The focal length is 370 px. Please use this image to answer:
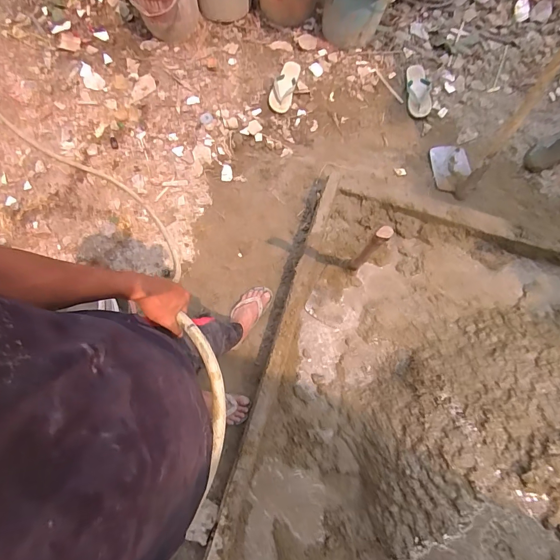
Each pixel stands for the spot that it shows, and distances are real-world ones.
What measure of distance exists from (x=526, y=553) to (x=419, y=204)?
1120mm

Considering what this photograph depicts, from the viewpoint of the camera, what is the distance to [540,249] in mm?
1427

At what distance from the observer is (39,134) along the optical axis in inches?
60.83

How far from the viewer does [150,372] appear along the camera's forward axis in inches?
14.57

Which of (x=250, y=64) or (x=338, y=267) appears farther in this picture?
(x=250, y=64)

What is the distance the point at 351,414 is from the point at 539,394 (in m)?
0.553

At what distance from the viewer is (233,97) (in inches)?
65.08

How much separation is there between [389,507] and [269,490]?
15.60 inches

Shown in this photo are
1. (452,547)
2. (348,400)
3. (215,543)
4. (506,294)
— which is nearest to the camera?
(452,547)

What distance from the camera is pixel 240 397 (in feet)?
4.224

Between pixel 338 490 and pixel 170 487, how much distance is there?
3.654 feet

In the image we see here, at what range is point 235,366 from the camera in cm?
133.4

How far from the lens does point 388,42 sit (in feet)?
5.774

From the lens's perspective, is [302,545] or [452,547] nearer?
[452,547]

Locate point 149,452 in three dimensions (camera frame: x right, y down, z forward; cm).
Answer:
(-10.8, 14.1, 29.1)

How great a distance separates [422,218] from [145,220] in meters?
1.110

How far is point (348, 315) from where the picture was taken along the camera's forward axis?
1.429 m

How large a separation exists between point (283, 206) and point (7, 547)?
4.870ft

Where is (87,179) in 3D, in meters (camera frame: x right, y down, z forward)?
(-0.819, -0.425, 1.506)

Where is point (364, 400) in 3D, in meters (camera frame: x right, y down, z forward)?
(0.288, 0.422, 1.294)

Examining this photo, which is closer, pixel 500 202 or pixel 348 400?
pixel 348 400

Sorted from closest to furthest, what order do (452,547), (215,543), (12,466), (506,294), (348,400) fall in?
(12,466) → (452,547) → (215,543) → (348,400) → (506,294)

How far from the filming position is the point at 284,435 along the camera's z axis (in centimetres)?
130.8
